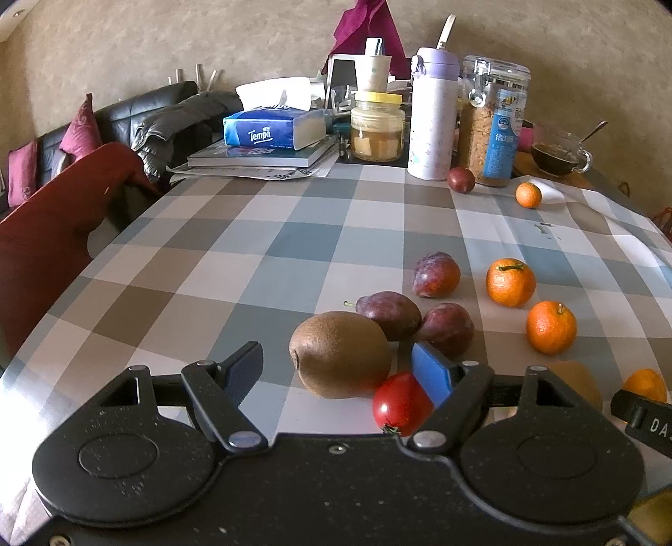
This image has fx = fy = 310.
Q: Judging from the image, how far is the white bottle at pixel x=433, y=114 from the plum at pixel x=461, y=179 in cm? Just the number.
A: 9.8
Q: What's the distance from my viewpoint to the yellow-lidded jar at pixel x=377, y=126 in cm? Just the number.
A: 44.2
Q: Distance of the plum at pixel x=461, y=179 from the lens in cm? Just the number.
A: 37.7
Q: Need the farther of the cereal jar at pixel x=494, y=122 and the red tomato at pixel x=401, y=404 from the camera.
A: cereal jar
